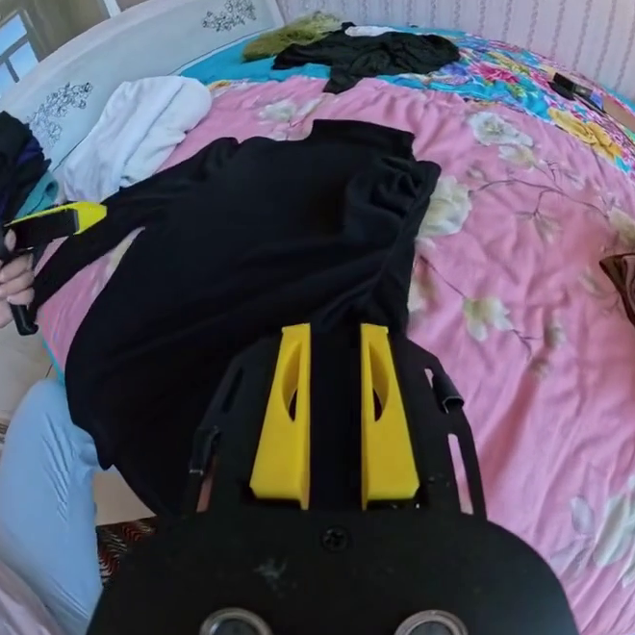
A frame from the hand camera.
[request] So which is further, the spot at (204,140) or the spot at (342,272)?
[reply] The spot at (204,140).
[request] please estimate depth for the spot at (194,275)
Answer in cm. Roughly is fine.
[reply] 29 cm.
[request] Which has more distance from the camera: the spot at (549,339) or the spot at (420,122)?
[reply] The spot at (420,122).
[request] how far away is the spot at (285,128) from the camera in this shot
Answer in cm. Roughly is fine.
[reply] 42 cm.
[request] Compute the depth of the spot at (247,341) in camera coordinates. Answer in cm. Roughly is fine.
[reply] 24 cm.
